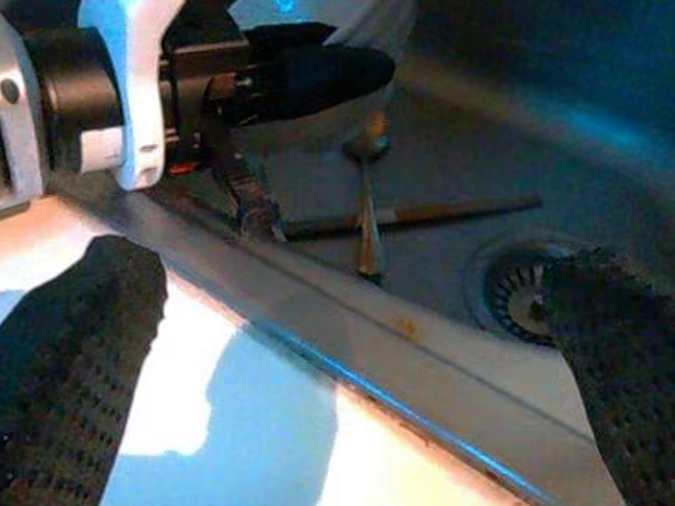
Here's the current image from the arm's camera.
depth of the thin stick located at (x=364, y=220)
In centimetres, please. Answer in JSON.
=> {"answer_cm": 43.7}
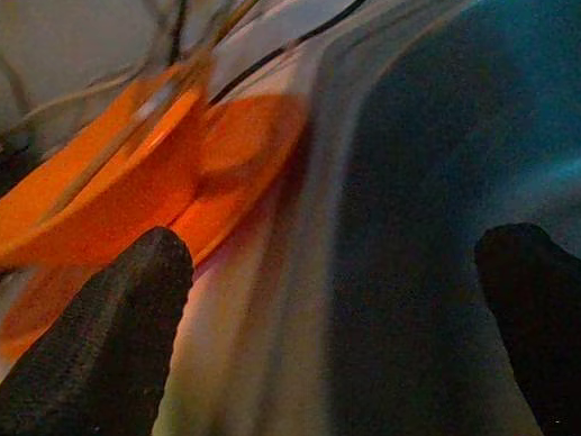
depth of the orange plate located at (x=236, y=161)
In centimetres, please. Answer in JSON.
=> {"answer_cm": 27.3}
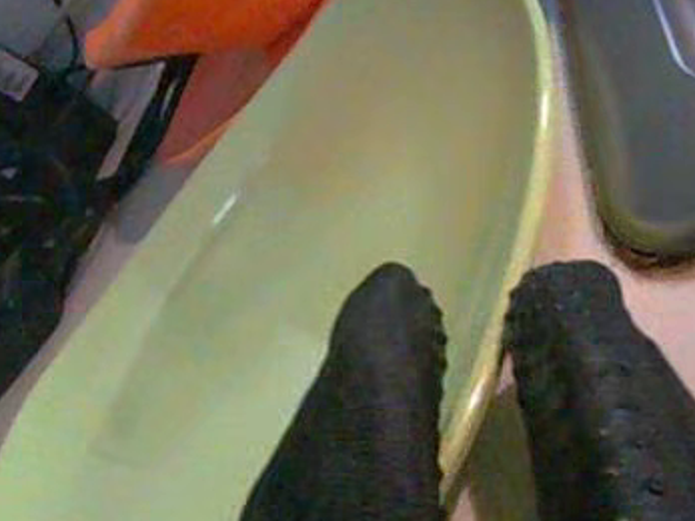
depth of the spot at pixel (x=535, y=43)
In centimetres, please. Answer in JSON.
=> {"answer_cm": 13.5}
